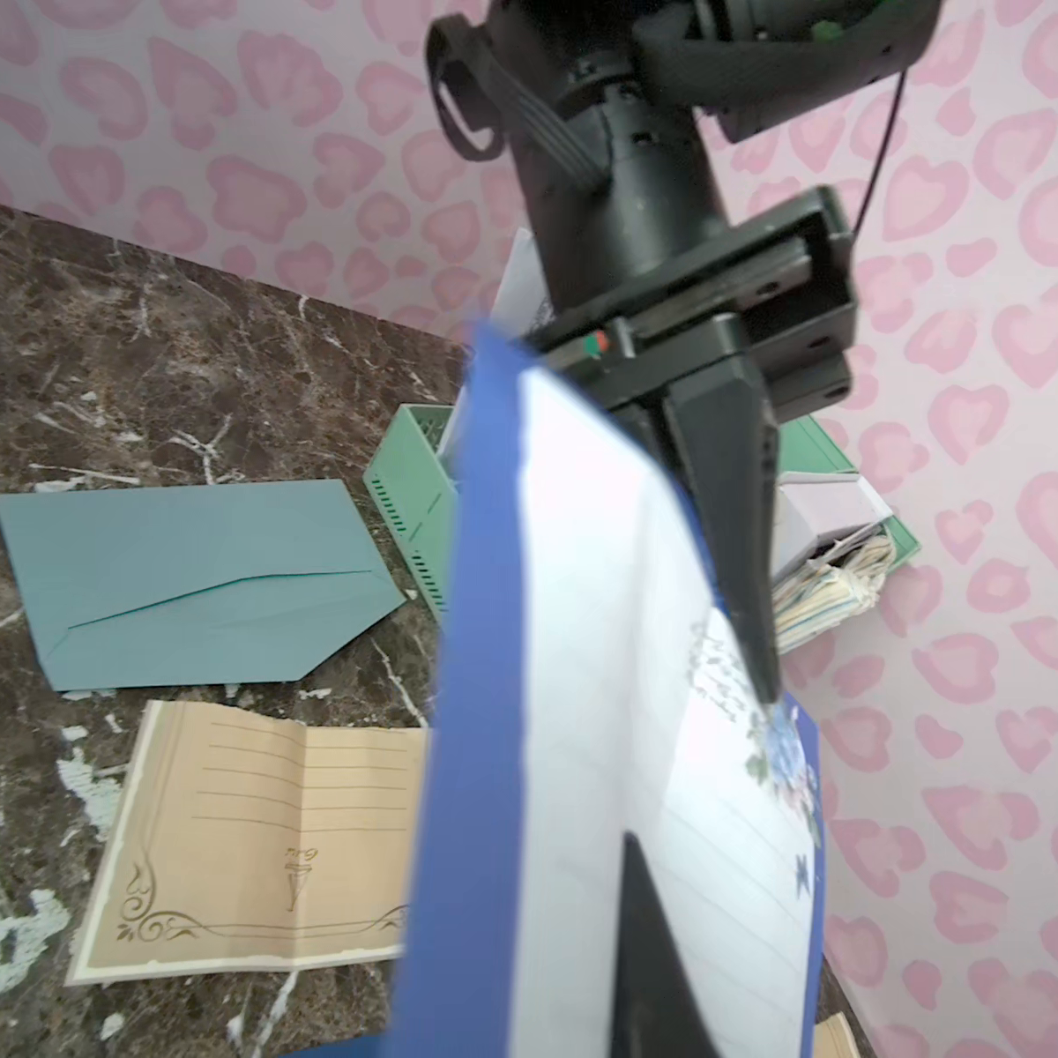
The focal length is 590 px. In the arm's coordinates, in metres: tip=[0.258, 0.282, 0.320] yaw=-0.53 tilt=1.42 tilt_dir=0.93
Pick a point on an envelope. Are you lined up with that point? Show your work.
Envelope: pixel (189, 585)
Where the gripper would land if lowered vertically: below the image
Offset right in the image ≈ -0.120 m
Offset up in the image ≈ 0.242 m
Image right, in the arm's axes = (cos(yaw), sin(yaw)) = (cos(-0.53), sin(-0.53)) = (0.863, -0.506)
Image up, in the arm's axes = (-sin(yaw), cos(yaw)) = (0.506, 0.863)
Move = offset right · image right + offset up · image up = -0.120 · (0.863, -0.506) + 0.242 · (0.506, 0.863) = (0.019, 0.270) m
Target = tip + move = (0.258, 0.282) + (0.019, 0.270) = (0.277, 0.552) m
Length of the move = √(0.019² + 0.270²) = 0.271 m
Lined up (within 0.02 m)? 0.271 ≥ 0.02, so no
